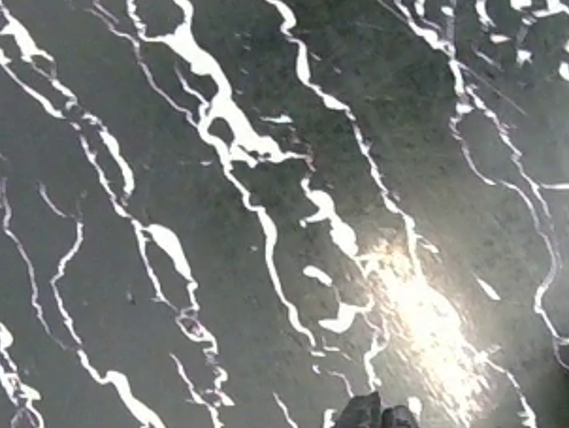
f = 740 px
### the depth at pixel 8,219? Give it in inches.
13.5 in

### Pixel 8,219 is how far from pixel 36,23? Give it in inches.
3.3 in

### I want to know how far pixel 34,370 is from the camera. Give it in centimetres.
35.4 cm

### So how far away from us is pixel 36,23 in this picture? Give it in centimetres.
32.1 cm

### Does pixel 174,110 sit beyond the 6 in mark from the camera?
yep

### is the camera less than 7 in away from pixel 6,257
nope

